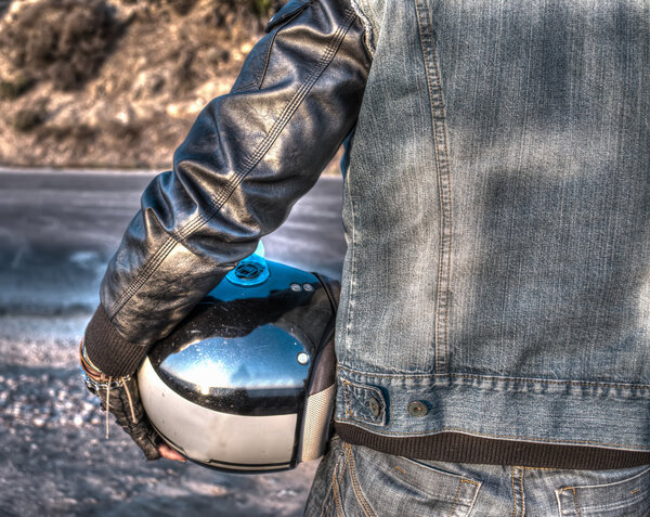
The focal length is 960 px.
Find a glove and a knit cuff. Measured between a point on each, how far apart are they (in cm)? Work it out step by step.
Glove: at (121, 405), depth ≈ 112.1 cm
Knit cuff: at (111, 347), depth ≈ 105.6 cm
Difference in the image plane ≈ 7.4 cm
Depth difference = 112.1 − 105.6 = 6.5 cm
Total distance = √(difference in the image plane² + depth difference²) = √(7.4² + 6.5²) = 9.8 cm
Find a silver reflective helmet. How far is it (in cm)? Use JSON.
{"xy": [248, 371], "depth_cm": 105.6}
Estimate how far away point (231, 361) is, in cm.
106.1
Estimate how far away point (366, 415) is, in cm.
97.9
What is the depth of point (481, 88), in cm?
89.8
